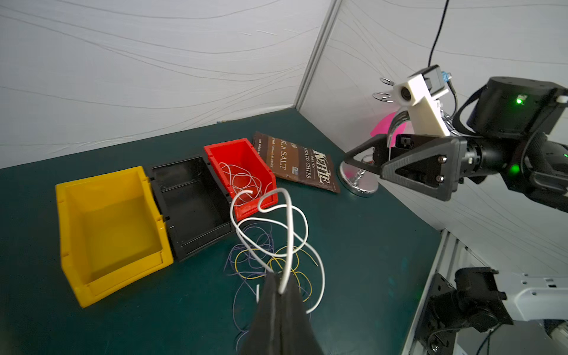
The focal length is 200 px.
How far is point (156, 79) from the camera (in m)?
0.49
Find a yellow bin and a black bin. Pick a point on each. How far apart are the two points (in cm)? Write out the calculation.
Yellow bin: at (71, 233), depth ≈ 28.9 cm
Black bin: at (196, 245), depth ≈ 36.3 cm
Gap in the image plane ≈ 15.6 cm
Depth gap = 36.3 − 28.9 = 7.4 cm
Straight-line distance = √(gap in the image plane² + depth gap²) = √(15.6² + 7.4²) = 17.3 cm
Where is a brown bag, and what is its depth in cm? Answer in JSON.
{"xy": [301, 162], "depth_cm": 62.6}
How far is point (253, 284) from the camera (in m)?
0.38
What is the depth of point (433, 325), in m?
0.43
